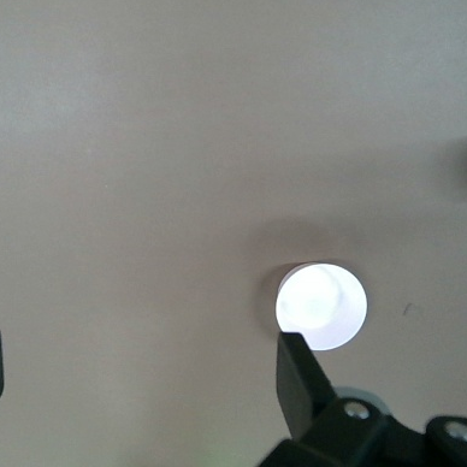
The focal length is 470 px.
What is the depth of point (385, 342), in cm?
65.3
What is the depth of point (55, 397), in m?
0.676
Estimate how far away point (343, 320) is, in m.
0.642
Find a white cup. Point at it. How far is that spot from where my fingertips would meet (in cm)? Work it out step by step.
Where the fingertips would meet: at (139, 359), depth ≈ 16.4 cm
White cup: at (321, 306), depth ≈ 64.7 cm
Ahead = object depth − fingertip depth = 64.7 − 16.4 = 48.3 cm
Right of the fingertips ≈ 22.4 cm
Down from the fingertips ≈ 10.9 cm
Total distance = √(ahead² + right² + down²) = √(48.3² + 22.4² + 10.9²) = 54.3 cm
